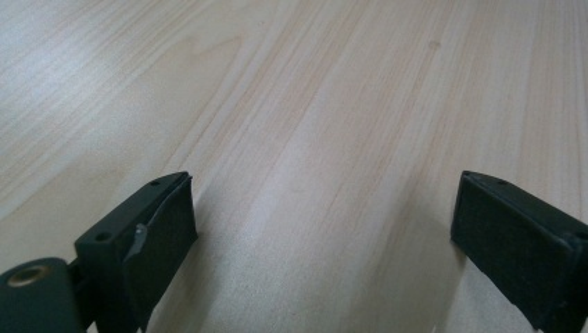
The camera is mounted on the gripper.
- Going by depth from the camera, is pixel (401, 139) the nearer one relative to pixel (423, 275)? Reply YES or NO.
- NO
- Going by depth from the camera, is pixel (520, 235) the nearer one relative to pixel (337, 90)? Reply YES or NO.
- YES
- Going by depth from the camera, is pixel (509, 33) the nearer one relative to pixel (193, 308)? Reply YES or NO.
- NO
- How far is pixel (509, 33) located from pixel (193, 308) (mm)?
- Approx. 184 mm
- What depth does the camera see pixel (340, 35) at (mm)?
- Approx. 147 mm
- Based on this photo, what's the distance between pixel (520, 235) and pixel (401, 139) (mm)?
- Approx. 60 mm
